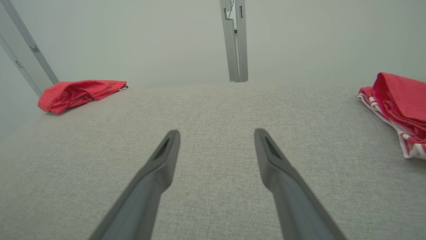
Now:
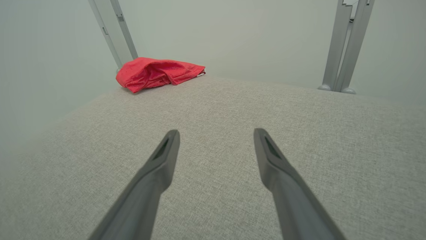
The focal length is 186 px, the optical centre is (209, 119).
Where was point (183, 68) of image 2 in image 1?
[104, 85]
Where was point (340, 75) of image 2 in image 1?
[238, 72]
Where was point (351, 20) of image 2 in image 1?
[235, 31]
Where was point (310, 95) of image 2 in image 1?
[204, 87]
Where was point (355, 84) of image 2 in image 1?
[251, 77]
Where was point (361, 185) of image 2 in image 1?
[221, 130]
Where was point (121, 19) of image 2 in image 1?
[35, 50]
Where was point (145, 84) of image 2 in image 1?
[68, 104]
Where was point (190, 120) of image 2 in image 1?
[112, 122]
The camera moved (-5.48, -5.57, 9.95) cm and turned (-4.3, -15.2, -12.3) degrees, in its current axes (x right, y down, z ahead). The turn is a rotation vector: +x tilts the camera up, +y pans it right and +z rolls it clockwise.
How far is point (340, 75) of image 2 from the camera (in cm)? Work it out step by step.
Match in image 1: (238, 72)
Lens distortion: small
With the camera's turn undone = (238, 72) rotated by (4.3, 15.2, 12.3) degrees = (305, 66)
Parallax in x = 305 − 340 = -35 px
Pixels from centre = 305 − 209 = 96 px
Depth = (focal length × move right − pixels from centre × move ahead) ÷ parallax = (186 × (-5.48) − 96 × 9.95) ÷ (-35) = (-1019.28 − 955.2) ÷ (-35) = -1974.48 ÷ (-35) = 56.4 cm
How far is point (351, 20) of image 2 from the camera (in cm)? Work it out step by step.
Match in image 1: (235, 31)
Lens distortion: too large to triangulate
Estimated depth ≈ 47.3 cm
